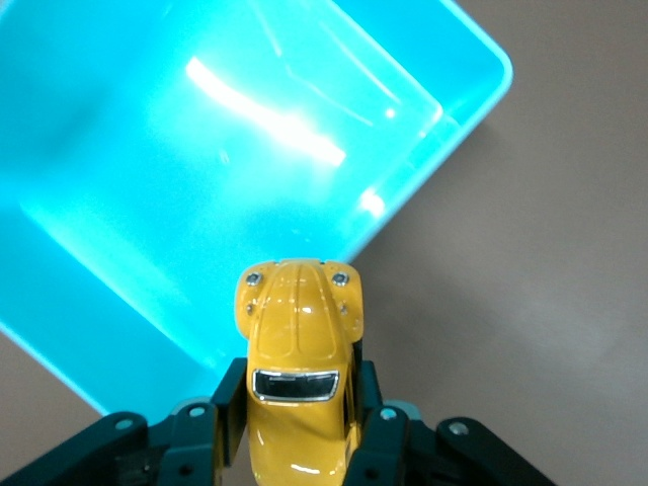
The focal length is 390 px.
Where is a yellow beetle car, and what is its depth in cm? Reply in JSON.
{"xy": [298, 306], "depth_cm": 13.8}
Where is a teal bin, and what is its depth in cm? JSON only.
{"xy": [189, 142], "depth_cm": 32.2}
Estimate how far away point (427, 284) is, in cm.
33.0
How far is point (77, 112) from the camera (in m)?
0.29
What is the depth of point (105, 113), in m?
0.32
